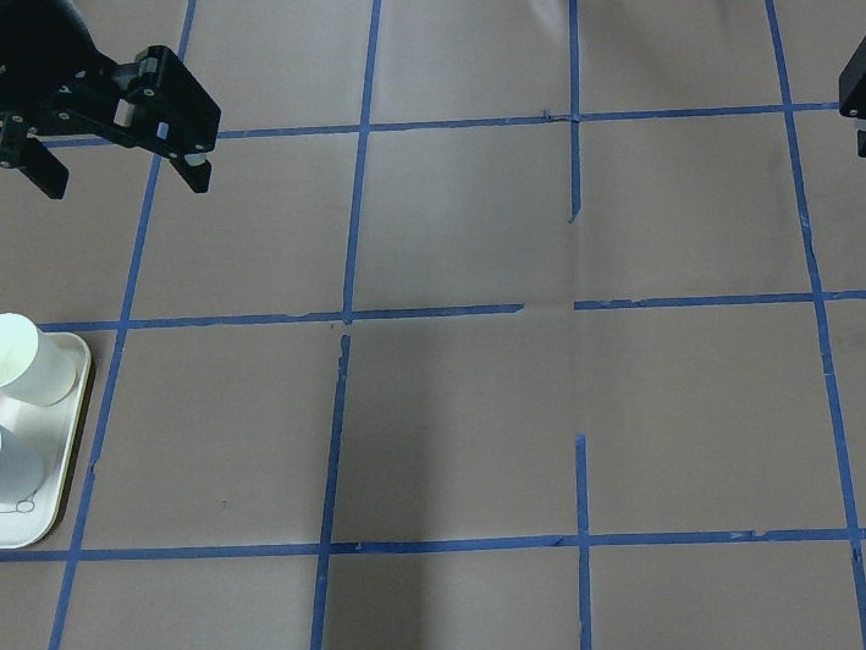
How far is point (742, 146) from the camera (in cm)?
95.2
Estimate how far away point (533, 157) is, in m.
0.959
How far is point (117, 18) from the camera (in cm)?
109.0
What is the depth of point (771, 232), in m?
0.909
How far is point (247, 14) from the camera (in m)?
1.084
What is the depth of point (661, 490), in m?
0.801
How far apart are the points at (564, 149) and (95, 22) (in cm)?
64.0
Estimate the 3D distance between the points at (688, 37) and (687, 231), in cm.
27.1
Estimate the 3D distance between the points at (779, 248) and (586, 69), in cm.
31.7
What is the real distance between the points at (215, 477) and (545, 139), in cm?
49.9
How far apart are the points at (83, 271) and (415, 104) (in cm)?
41.2
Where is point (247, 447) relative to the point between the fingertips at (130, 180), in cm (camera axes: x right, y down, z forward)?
-3.8, 21.2, 30.4
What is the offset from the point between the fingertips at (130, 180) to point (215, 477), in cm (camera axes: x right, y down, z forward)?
-6.6, 24.0, 29.7
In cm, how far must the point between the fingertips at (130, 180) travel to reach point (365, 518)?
39.6
